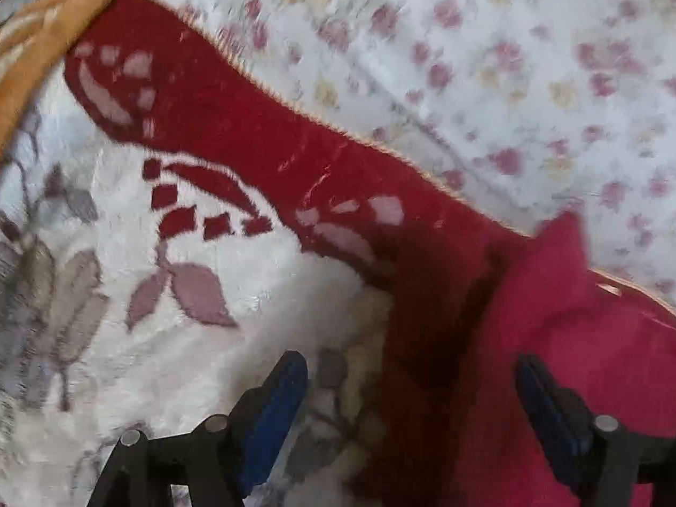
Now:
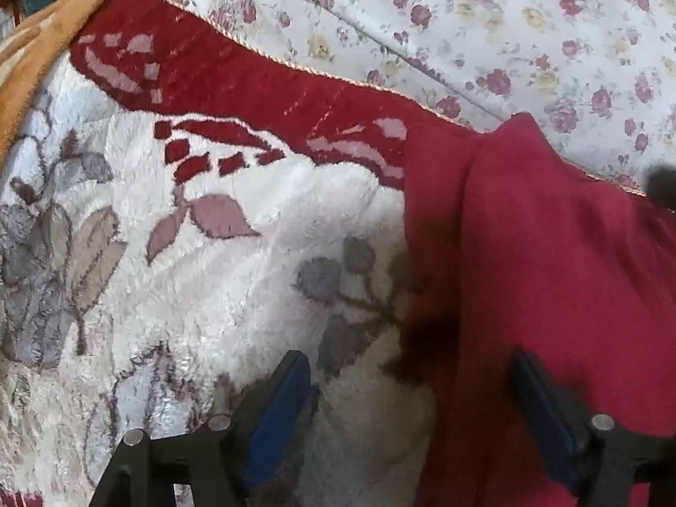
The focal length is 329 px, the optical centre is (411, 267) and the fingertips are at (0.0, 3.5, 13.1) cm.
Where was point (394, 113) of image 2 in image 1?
[393, 188]
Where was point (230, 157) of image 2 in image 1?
[217, 217]
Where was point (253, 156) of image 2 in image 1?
[239, 222]
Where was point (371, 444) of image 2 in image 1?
out of view
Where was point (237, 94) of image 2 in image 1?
[233, 136]
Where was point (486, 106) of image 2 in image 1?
[493, 186]
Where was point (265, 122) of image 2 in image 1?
[257, 177]
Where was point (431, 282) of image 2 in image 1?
[399, 408]
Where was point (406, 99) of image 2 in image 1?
[409, 166]
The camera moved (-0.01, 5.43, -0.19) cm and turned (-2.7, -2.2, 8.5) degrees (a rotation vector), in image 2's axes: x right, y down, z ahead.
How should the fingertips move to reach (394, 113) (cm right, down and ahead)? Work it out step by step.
In image 1: (393, 188)
Lens distortion: too large to triangulate
Depth: about 24.7 cm
Right of the camera: about -1.4 cm
Down from the camera: about -12.5 cm
Offset = (right, down, depth) - fingertips = (-1.4, -12.5, 24.7) - (0.0, 3.5, 13.1) = (-1.4, -16.0, 11.6) cm
Between the fingers? no
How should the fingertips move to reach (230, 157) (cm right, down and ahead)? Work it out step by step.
In image 1: (217, 217)
Lens distortion: too large to triangulate
Depth: about 19.9 cm
Right of the camera: about -12.8 cm
Down from the camera: about -7.8 cm
Offset = (right, down, depth) - fingertips = (-12.8, -7.8, 19.9) - (0.0, 3.5, 13.1) = (-12.8, -11.3, 6.8) cm
Between the fingers? no
